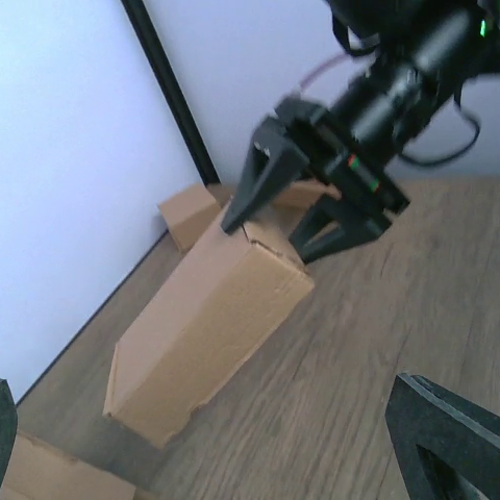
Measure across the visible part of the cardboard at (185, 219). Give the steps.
Physical size: about 10.3 cm
Opposite edges: (168, 230), (216, 202)
Size in pixels = sqrt((216 - 168)^2 + (230 - 202)^2) = 56 px
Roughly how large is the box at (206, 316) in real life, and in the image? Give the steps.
Physical size: about 18.2 cm
Opposite edges: (115, 419), (281, 233)
Size in pixels = sqrt((281 - 115)^2 + (419 - 233)^2) = 249 px
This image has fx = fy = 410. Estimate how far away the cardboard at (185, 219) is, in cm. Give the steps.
Distance = focal length * physical size / size in pixels = 410 * 10.3 / 56 = 75.4 cm
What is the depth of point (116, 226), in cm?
82.0
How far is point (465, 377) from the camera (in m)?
0.409
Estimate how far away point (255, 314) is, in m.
0.271
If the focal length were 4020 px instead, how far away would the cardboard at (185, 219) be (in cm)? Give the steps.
Distance = focal length * physical size / size in pixels = 4020 * 10.3 / 56 = 739.4 cm
